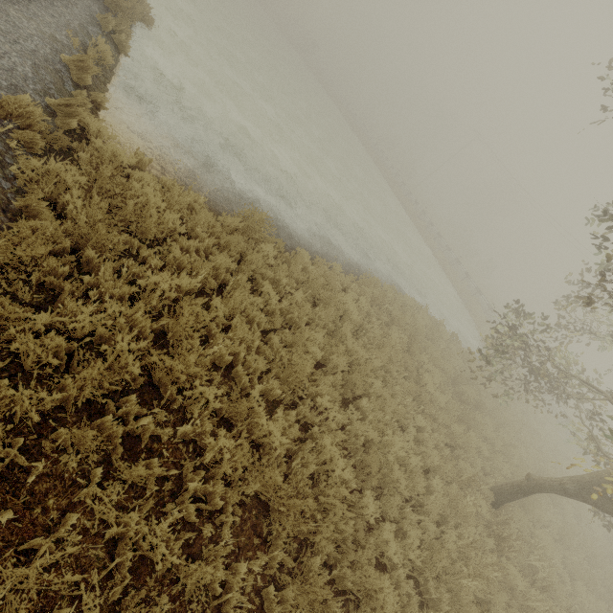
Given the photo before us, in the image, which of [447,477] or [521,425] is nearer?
[447,477]

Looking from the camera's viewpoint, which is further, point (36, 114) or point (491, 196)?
point (491, 196)

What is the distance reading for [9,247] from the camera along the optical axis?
331 cm

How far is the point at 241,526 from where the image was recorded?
12.5ft

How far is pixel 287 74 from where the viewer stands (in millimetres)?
32688

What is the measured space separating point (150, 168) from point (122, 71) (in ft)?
13.0

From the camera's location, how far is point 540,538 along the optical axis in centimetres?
854

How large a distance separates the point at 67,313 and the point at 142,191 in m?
2.56

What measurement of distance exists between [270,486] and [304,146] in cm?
1954

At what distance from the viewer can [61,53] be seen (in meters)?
5.84

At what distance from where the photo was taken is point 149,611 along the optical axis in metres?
2.84

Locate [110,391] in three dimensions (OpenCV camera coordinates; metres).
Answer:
(-2.30, 0.99, 3.60)

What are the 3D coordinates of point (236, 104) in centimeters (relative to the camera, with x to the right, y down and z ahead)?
(-327, -938, 1426)

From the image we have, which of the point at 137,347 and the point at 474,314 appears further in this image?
the point at 474,314

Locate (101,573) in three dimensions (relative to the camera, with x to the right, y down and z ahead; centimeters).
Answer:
(-185, 240, 276)

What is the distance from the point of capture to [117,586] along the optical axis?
2.72 m

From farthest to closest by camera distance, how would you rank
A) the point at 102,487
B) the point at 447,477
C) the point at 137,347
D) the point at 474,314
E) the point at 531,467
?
the point at 474,314
the point at 531,467
the point at 447,477
the point at 137,347
the point at 102,487

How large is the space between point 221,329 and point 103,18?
8799 mm

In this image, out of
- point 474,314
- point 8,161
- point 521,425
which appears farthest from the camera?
point 474,314

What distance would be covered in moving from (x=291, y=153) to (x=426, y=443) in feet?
47.9
